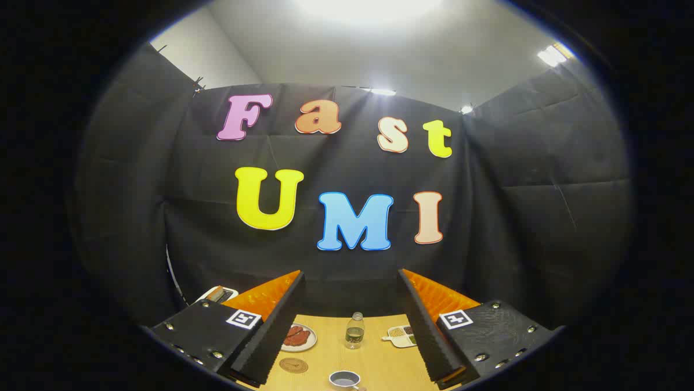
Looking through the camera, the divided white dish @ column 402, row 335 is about 49.3cm away.
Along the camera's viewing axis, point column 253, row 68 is 164.1cm out.
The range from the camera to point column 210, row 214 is 71.4cm.
